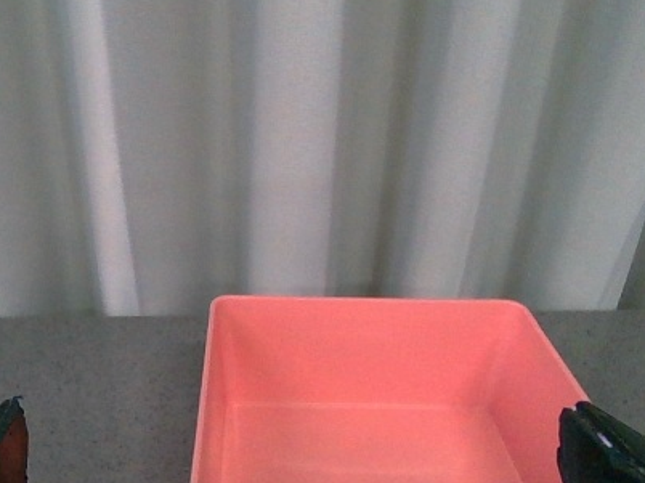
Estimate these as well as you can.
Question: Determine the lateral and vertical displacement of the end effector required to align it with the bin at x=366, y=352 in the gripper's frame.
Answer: Right by 10.3 centimetres and down by 24.8 centimetres.

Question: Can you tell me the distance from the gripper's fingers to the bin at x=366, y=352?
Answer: 43.9 centimetres.

